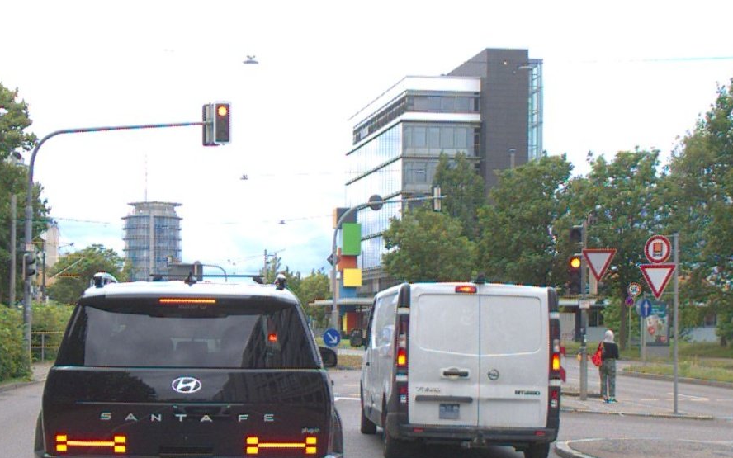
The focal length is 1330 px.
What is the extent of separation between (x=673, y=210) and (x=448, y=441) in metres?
55.0

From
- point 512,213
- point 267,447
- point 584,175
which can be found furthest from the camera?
point 512,213

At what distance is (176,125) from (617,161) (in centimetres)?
3749

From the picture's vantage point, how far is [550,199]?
72.5m

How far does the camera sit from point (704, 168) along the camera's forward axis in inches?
2690

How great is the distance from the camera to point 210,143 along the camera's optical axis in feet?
106

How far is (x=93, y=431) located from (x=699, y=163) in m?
63.4

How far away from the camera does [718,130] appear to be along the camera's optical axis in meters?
69.4

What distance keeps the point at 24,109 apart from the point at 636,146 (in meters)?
29.6

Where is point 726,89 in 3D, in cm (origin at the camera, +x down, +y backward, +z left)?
(-682, -7181, -1857)

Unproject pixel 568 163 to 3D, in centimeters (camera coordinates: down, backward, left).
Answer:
(-325, -7232, -1059)

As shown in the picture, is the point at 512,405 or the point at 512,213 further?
the point at 512,213

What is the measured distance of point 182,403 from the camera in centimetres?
712

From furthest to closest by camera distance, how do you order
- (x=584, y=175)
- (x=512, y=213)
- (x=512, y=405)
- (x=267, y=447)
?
(x=512, y=213) > (x=584, y=175) > (x=512, y=405) > (x=267, y=447)

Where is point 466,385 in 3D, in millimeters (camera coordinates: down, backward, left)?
(1603, -14374, -1068)

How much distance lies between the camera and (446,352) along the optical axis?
568 inches

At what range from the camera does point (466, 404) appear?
564 inches

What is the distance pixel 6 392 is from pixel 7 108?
34.7 metres

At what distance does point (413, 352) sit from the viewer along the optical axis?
47.3 ft

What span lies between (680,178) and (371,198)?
72.8 feet

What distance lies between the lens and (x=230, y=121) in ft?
105

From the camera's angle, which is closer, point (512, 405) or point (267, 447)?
point (267, 447)
